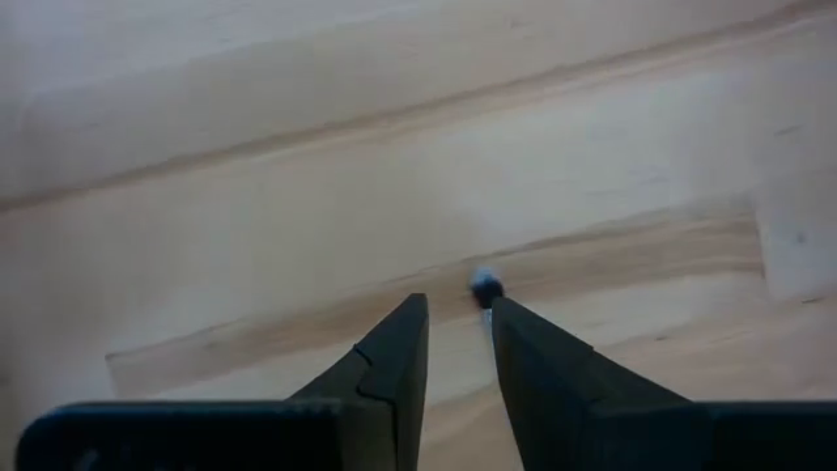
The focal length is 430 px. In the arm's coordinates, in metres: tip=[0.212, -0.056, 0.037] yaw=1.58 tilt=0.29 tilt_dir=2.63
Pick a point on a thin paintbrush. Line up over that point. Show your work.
Thin paintbrush: pixel (487, 284)
Where the gripper would land: (435, 283)
Offset right in the image ≈ 0.018 m
Offset up in the image ≈ -0.001 m
Image right, in the arm's axes = (cos(yaw), sin(yaw)) = (cos(1.58), sin(1.58)) = (-0.009, 1.000)
Image up, in the arm's axes = (-sin(yaw), cos(yaw)) = (-1.000, -0.009)
Move = offset right · image right + offset up · image up = 0.018 · (-0.009, 1.000) + (-0.001) · (-1.000, -0.009) = (0.001, 0.018) m
Goal = tip + move = (0.212, -0.056) + (0.001, 0.018) = (0.213, -0.038) m
Distance to move = √(0.001² + 0.018²) = 0.018 m
Already lined up (within 0.02 m)? 0.018 < 0.02, so yes
